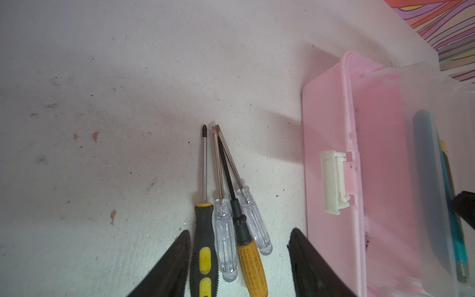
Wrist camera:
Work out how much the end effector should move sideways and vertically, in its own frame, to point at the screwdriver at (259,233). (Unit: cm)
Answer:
Move the gripper 2.5 centimeters right and 7.6 centimeters down.
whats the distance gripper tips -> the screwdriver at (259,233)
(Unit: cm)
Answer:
About 10.1 centimeters from the screwdriver at (259,233).
